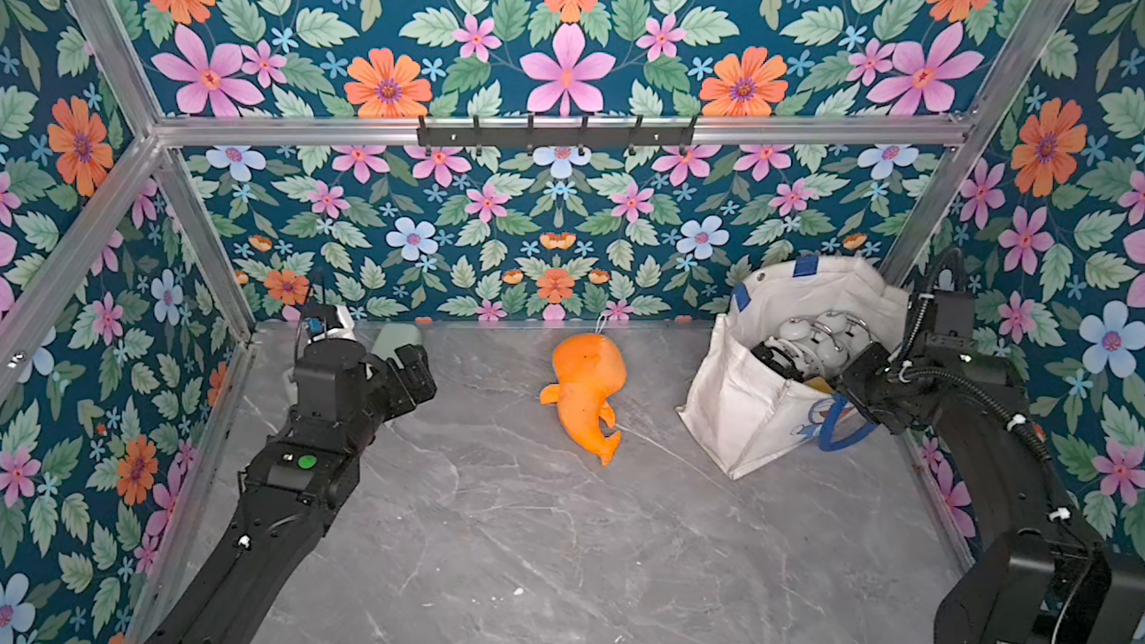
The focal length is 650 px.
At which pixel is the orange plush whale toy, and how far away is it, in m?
(589, 369), 1.054 m
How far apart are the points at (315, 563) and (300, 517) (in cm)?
45.1
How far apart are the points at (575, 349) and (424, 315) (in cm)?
33.8
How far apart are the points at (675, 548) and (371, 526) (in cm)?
45.7
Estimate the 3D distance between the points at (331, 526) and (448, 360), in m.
0.616
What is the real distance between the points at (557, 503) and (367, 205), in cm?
57.7
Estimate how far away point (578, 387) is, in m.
1.067
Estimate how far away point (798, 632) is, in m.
0.877
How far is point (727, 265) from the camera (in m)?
1.178
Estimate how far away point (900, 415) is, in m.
0.783
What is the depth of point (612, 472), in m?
1.034
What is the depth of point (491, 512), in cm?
99.0
